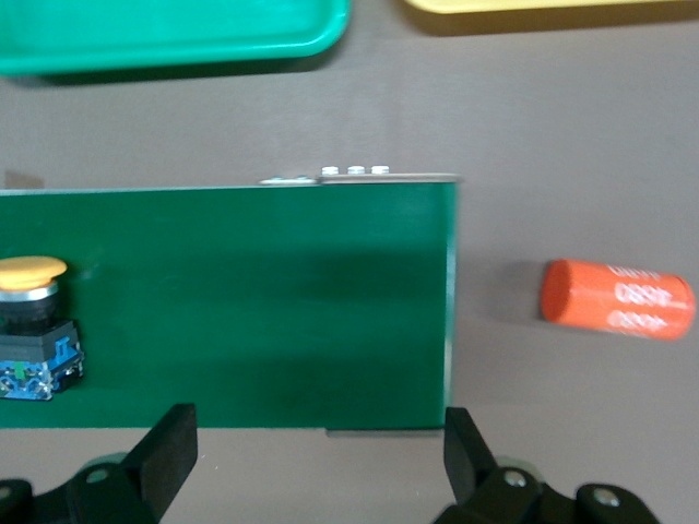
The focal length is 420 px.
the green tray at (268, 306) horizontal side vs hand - left
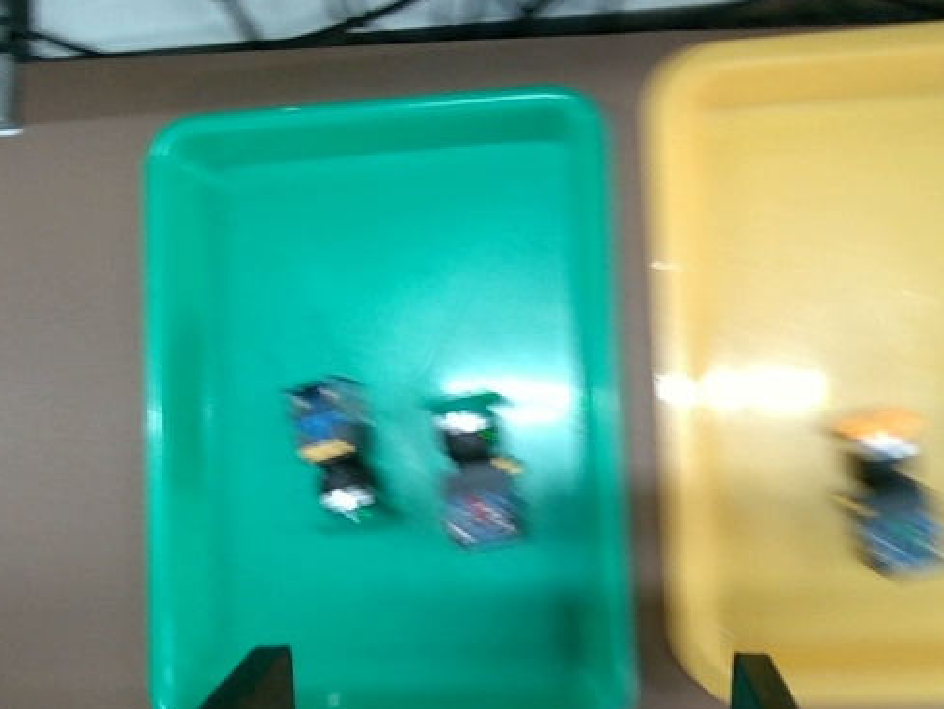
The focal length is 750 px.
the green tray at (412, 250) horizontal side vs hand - left
